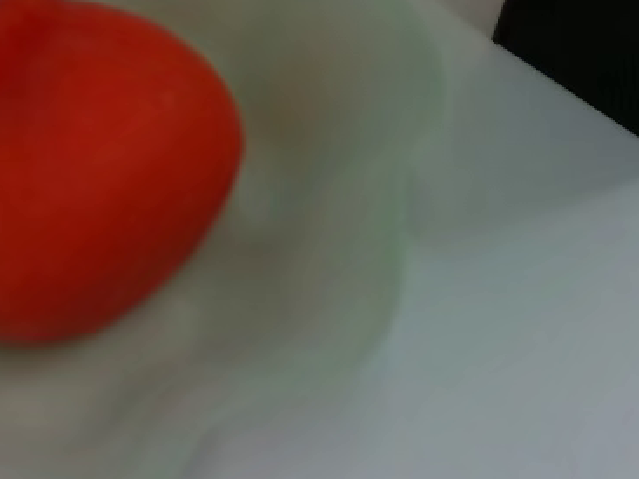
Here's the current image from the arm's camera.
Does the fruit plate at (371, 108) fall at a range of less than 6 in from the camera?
No
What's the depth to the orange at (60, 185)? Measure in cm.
23.5 cm
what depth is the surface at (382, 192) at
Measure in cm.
27.3 cm
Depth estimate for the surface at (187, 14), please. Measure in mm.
326 mm
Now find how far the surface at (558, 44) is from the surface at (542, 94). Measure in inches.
0.7 in
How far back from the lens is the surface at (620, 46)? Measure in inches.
12.3 in
